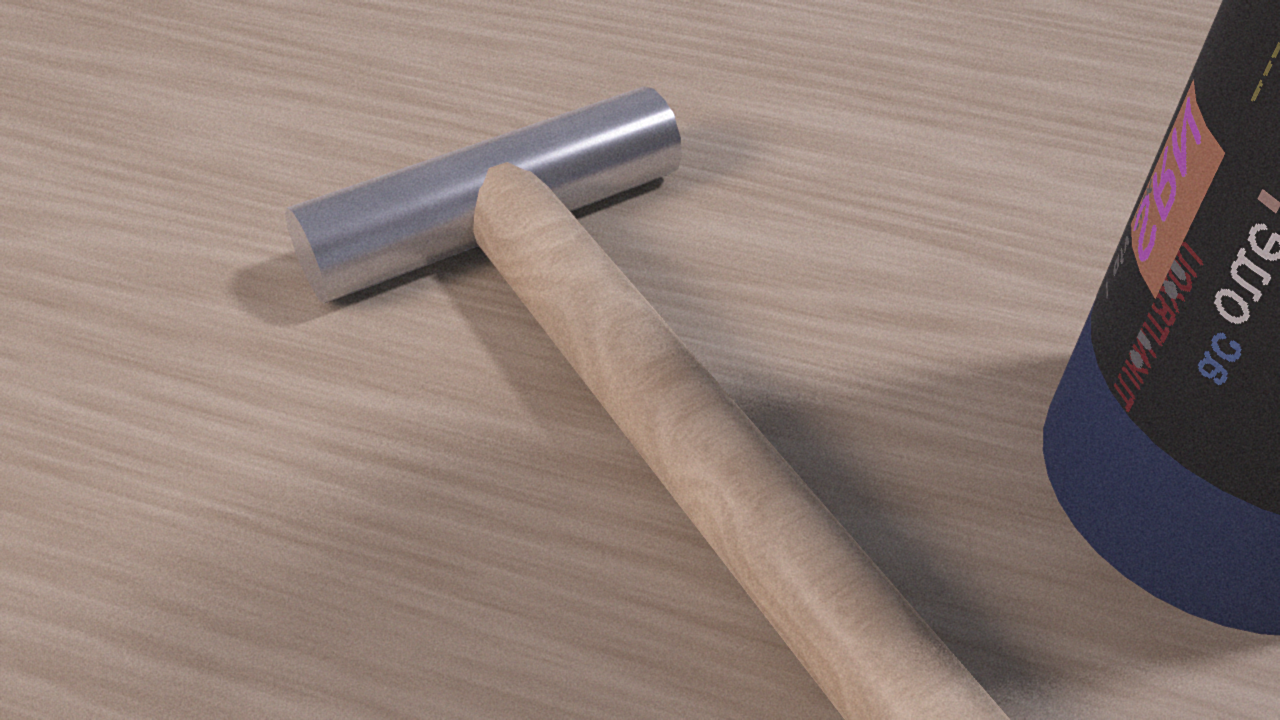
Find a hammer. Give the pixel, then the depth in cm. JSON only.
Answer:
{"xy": [647, 382], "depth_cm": 27.8}

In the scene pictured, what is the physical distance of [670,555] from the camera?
27.5cm

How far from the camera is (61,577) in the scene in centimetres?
26.7

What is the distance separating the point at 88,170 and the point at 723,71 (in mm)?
202

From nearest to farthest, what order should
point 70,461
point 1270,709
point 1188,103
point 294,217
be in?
1. point 1188,103
2. point 1270,709
3. point 70,461
4. point 294,217

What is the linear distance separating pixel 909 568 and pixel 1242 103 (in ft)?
0.40

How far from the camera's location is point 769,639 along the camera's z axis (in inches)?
10.29

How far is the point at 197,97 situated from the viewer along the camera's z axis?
38.7 cm

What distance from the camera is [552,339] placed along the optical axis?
307mm

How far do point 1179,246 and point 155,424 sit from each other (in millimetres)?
234

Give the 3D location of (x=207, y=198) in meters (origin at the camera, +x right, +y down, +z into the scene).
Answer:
(-0.127, -0.047, 0.354)

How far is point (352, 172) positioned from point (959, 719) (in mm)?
237

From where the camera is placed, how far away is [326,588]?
267 mm

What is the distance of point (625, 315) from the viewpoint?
291 millimetres

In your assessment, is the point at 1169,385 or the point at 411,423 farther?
the point at 411,423

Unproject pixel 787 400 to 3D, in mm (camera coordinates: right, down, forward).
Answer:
(38, 10, 307)

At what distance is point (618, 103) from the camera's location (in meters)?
0.35

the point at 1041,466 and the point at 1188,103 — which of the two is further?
the point at 1041,466
